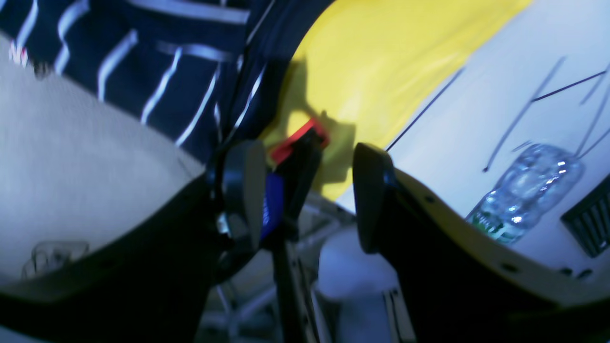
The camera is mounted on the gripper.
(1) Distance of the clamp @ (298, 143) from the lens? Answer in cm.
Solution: about 23.4 centimetres
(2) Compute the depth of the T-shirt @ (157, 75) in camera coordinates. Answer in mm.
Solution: about 178 millimetres
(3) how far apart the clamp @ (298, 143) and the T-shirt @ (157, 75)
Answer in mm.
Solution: about 117 millimetres
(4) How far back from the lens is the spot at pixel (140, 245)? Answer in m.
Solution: about 0.061 metres
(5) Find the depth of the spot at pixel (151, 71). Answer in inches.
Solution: about 6.9 inches
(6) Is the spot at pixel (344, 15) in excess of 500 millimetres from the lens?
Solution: no
